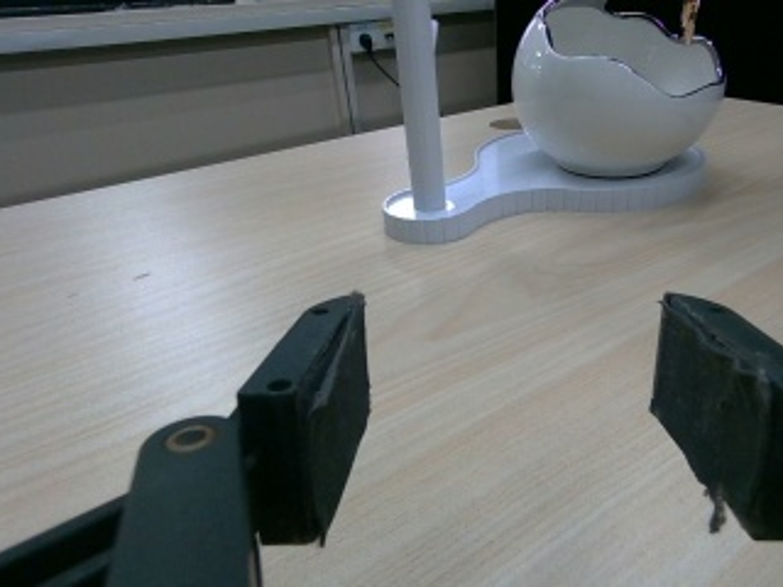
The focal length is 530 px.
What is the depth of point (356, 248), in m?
0.306
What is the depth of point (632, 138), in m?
0.311
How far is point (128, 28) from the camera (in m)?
1.154
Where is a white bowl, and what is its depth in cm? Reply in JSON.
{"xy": [617, 89], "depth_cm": 29.4}
